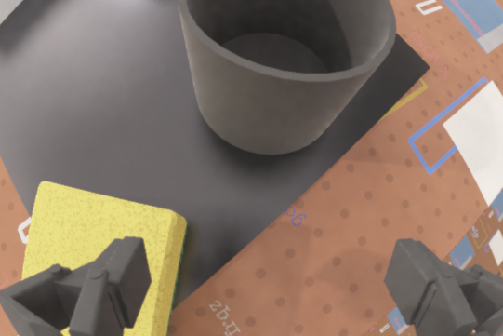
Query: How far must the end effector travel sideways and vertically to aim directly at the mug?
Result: 1.5 centimeters to the right and 8.9 centimeters up
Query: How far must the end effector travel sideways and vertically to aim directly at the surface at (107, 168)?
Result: 9.2 centimeters to the left and 1.4 centimeters up
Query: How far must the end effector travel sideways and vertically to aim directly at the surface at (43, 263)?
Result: 10.5 centimeters to the left and 1.1 centimeters down
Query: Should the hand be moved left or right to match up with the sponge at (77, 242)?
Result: Left
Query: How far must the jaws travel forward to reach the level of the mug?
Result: Around 12.1 centimeters
